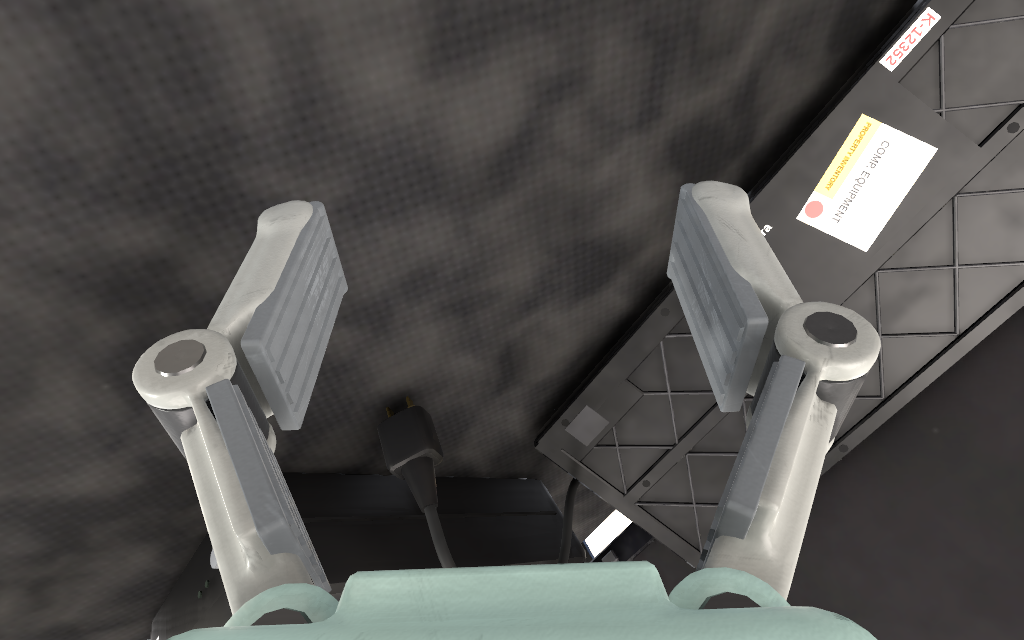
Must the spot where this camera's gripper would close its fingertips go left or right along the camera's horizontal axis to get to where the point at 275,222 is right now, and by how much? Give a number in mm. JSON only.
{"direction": "left", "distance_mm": 47}

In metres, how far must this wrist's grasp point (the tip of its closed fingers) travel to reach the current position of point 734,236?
0.048

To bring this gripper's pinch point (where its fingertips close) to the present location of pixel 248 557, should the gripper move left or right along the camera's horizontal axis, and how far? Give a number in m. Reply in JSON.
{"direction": "left", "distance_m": 0.032}

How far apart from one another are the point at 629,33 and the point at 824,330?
20.1 cm

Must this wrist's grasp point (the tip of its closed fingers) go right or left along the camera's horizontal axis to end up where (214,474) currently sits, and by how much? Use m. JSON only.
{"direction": "left", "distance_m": 0.042}

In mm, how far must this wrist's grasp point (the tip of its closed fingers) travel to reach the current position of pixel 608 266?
226

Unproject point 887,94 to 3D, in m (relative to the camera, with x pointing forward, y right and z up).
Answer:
(0.312, 0.190, 0.114)

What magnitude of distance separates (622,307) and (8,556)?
1.147 feet

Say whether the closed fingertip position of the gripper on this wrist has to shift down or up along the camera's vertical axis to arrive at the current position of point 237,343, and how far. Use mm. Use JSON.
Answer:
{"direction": "down", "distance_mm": 18}

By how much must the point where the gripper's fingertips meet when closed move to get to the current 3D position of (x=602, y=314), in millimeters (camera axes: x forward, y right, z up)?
(247, 58, -11)

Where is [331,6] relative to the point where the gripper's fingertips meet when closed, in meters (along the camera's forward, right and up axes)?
(0.065, -0.057, 0.088)

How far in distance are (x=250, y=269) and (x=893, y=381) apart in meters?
0.368

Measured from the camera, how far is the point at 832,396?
0.096 meters

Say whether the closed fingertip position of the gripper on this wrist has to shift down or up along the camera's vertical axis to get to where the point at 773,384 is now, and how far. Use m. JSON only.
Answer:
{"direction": "down", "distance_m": 0.023}

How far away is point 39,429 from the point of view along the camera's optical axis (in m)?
0.261

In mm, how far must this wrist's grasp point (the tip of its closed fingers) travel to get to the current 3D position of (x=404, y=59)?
124

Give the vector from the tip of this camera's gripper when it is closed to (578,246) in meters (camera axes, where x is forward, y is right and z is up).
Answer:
(0.195, 0.037, 0.025)

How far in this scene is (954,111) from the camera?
0.311 m

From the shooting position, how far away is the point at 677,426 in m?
0.397

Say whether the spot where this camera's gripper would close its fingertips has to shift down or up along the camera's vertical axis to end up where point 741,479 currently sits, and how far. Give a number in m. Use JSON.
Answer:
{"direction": "down", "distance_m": 0.034}
